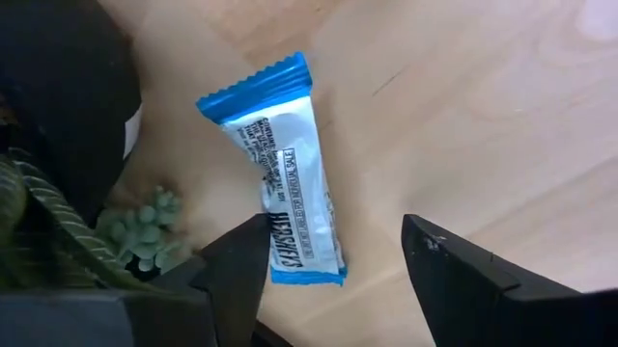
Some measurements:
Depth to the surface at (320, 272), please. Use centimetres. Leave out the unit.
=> 12.2
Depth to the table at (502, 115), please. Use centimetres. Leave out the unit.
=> 9.2
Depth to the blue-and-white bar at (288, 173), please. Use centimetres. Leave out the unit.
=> 9.8
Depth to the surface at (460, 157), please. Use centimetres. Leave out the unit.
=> 10.2
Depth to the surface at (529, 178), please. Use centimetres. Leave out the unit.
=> 10.0
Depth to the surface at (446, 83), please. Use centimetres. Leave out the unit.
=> 9.1
